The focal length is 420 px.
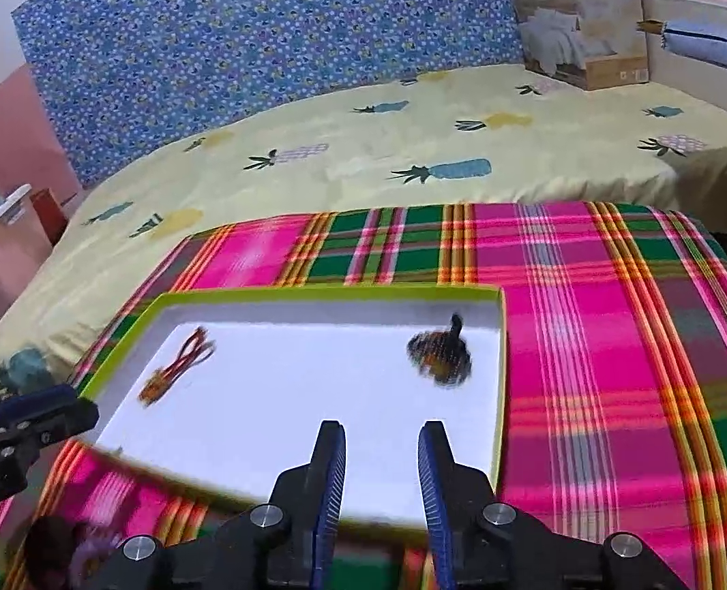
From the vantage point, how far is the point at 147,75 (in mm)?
1158

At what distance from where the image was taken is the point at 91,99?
1140 millimetres

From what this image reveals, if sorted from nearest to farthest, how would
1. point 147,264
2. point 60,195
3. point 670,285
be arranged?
point 670,285, point 147,264, point 60,195

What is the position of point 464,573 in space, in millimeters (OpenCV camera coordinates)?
(18, 51, 63)

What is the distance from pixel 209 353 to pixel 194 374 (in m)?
0.02

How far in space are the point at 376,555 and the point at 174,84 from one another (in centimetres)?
148.5

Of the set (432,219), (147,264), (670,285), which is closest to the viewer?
(670,285)

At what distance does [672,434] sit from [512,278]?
16.6 cm

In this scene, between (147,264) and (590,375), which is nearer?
(590,375)

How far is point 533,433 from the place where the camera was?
0.653 ft

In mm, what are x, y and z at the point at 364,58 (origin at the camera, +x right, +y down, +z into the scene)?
(-3, -818, 1283)

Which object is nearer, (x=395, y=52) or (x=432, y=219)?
(x=432, y=219)

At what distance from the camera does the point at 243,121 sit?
1.29 meters

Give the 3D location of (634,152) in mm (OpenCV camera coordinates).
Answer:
(498, -278, 632)

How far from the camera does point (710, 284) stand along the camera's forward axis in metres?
0.24

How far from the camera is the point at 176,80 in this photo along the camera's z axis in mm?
1196

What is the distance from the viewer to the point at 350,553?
170mm

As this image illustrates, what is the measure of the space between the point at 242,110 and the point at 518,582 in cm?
150.2

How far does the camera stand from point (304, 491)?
0.273 ft

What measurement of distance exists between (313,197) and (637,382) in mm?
578

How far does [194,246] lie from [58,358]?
0.33 metres

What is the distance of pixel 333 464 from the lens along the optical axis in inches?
3.69
